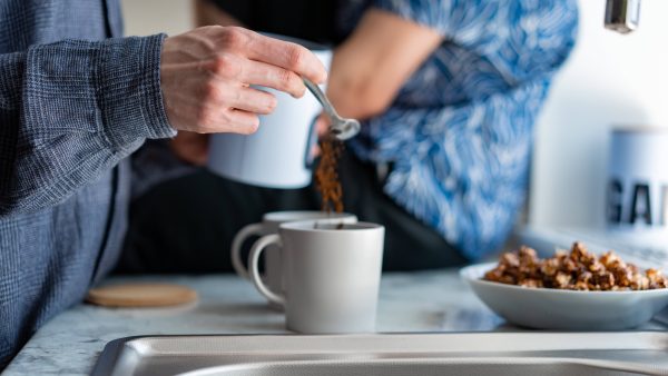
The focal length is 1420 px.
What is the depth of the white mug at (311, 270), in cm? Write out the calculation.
Opposite edges: (248, 268), (382, 268)
Physical size ≈ 11.5 cm
Apparent size = 382 − 248 = 134 px
Distance = focal length × physical size / apparent size = 1420 × 11.5 / 134 = 121.9 cm
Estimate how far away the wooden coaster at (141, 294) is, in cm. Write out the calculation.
Opposite edges: (86, 295), (197, 295)
Physical size ≈ 10.7 cm
Apparent size = 197 − 86 = 111 px
Distance = focal length × physical size / apparent size = 1420 × 10.7 / 111 = 136.9 cm
